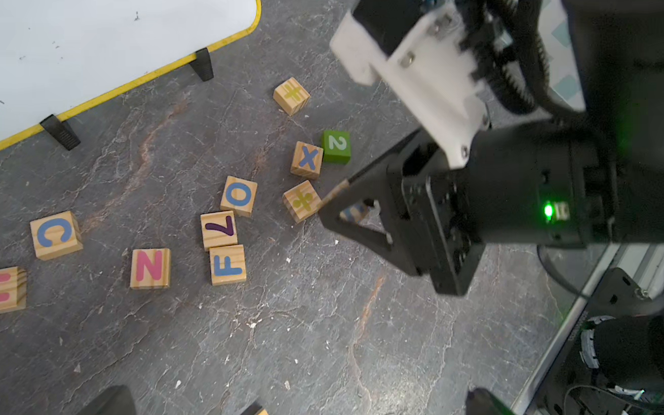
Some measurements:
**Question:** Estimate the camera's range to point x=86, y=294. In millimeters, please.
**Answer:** 259 mm

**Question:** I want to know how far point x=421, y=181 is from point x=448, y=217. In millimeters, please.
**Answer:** 29 mm

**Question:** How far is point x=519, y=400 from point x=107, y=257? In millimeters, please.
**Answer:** 404 mm

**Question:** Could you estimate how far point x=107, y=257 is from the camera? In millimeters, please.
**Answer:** 273 mm

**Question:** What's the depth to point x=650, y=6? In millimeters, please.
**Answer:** 90 mm

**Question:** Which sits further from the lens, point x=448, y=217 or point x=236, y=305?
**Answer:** point x=236, y=305

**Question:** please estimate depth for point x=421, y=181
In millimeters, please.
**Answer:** 161 mm

